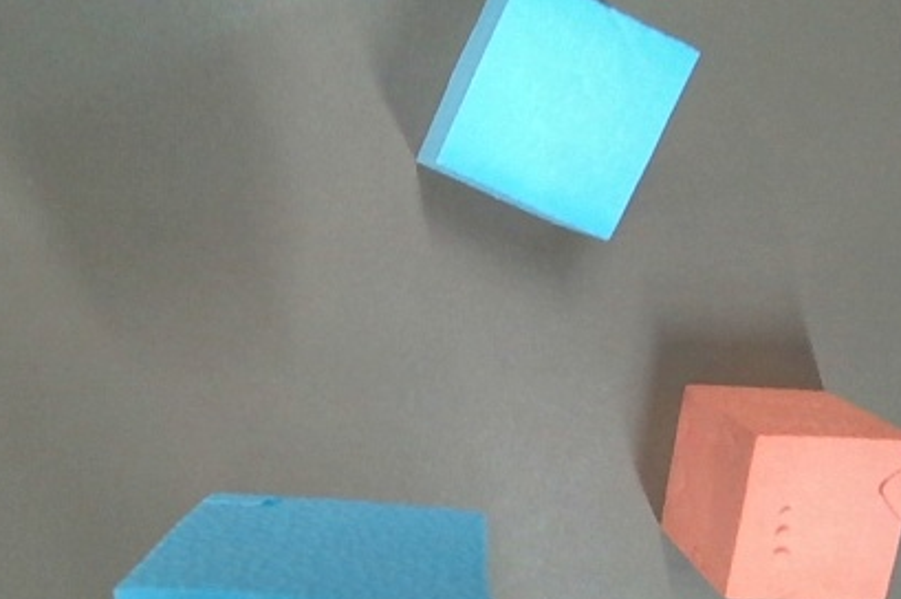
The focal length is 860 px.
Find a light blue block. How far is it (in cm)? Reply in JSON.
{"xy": [565, 91], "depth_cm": 25.2}
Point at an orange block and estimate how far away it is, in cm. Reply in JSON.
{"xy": [789, 492], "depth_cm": 29.0}
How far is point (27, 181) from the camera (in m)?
0.31
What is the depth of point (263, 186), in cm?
31.1
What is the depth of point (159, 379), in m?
0.33
